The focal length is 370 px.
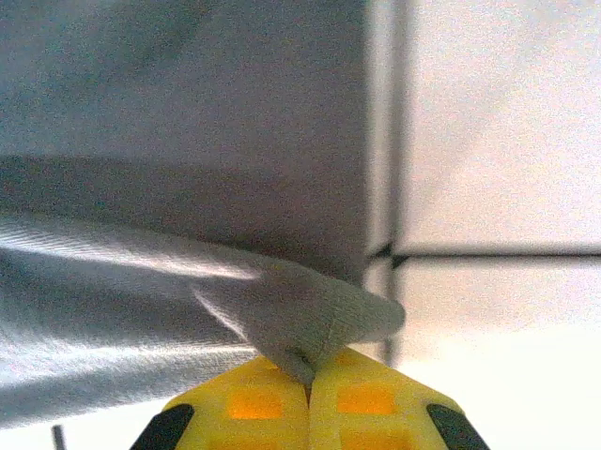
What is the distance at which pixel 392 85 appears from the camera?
0.088m

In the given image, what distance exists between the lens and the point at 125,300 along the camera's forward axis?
3.94 inches

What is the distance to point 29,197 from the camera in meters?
0.098

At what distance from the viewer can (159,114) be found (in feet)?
0.301

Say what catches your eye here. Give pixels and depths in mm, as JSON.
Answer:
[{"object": "cloth", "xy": [187, 141], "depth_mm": 93}]

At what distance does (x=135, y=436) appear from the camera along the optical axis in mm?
112

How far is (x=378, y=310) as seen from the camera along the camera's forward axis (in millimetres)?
92

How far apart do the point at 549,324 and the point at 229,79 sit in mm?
105

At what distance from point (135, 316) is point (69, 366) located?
27 mm

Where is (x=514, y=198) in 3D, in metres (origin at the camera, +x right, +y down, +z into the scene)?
(0.054, -0.008, 0.092)

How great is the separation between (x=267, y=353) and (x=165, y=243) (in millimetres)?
38

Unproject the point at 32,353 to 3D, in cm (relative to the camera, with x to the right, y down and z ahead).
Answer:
(-7.4, 3.5, 10.1)

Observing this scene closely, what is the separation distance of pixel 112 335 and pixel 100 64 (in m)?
0.070

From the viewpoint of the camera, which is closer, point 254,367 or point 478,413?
point 254,367

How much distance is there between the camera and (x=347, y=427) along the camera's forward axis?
57 millimetres

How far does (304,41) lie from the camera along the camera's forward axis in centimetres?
8.6

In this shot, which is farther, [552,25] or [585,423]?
[585,423]
